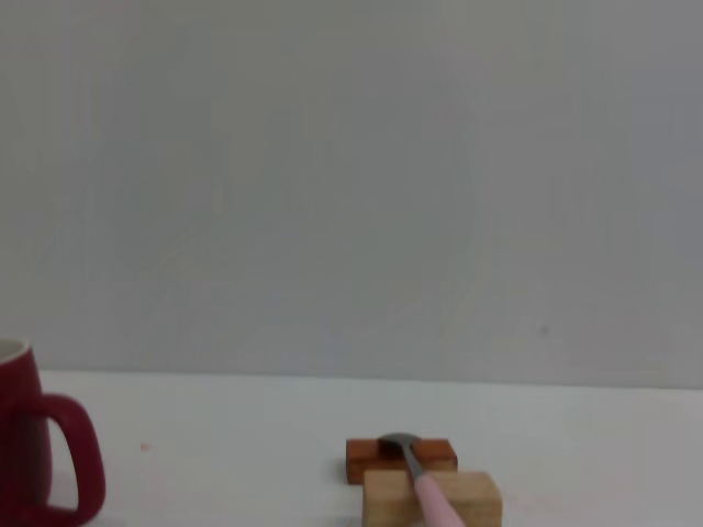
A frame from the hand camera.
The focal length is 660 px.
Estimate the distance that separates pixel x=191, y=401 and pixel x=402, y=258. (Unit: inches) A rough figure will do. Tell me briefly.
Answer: approx 8 inches
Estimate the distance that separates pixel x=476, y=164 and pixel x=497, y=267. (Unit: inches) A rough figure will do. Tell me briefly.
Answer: approx 3 inches
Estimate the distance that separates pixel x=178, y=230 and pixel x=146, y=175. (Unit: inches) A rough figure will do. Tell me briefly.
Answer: approx 2 inches
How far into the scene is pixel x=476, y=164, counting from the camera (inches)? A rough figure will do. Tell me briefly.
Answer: Maybe 21 inches.
